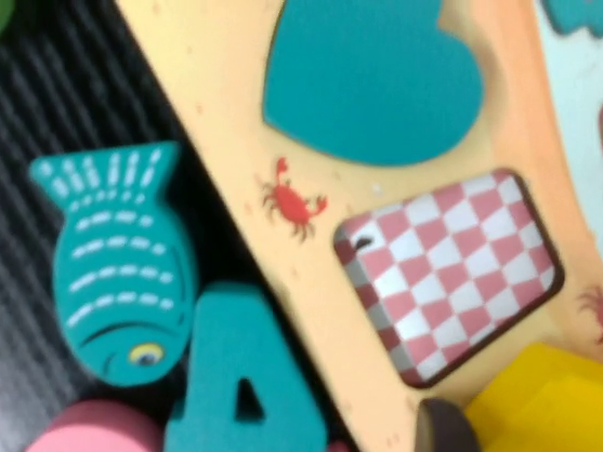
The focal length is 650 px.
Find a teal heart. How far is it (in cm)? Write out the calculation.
Pixel: (370, 70)
Endpoints: (266, 82), (481, 82)
Apparent span = 481 - 266 = 215 px
Actual span ~ 3.4 cm
Depth = focal length * actual span / apparent span = 650 * 3.4 / 215 = 10.3 cm
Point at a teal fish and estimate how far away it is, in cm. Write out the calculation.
Pixel: (114, 271)
Endpoints: (102, 150), (138, 383)
Apparent span = sqrt((138 - 102)**2 + (383 - 150)**2) = 236 px
Actual span ~ 3.9 cm
Depth = focal length * actual span / apparent span = 650 * 3.9 / 236 = 10.7 cm
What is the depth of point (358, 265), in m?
0.114
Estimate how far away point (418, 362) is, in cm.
11.8
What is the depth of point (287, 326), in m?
0.116
